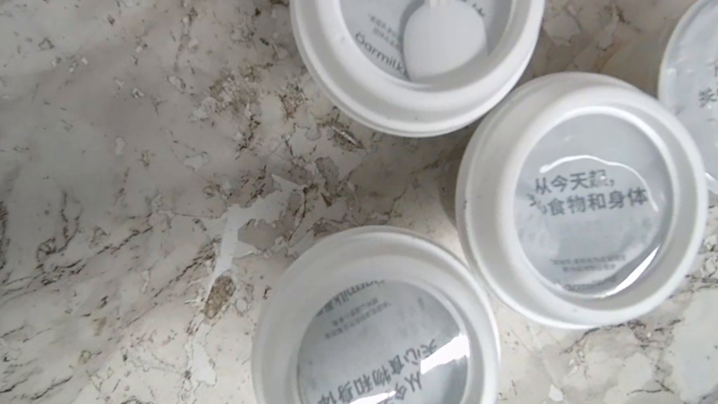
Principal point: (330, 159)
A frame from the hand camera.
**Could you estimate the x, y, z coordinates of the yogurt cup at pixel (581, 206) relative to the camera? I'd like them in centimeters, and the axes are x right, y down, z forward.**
6.8, 0.8, 14.9

